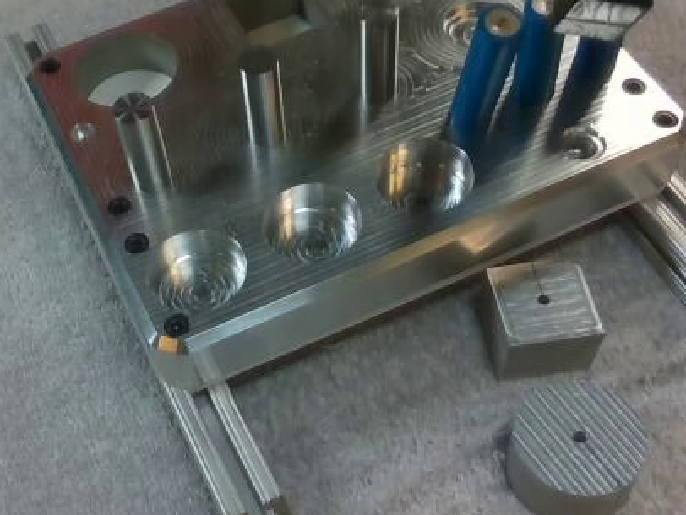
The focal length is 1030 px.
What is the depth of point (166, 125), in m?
0.458
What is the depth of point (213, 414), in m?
0.421
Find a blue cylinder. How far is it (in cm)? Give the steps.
Position in the image: (495, 43)
Edge pixels: (461, 147), (506, 7)
Span in the image = √((506 - 461)² + (147 - 7)²) = 147 px
Actual span ≈ 5.9 cm
Distance from the camera = focal length × actual span / span in the image = 1030 × 5.9 / 147 = 41.3 cm
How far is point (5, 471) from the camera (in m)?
0.439
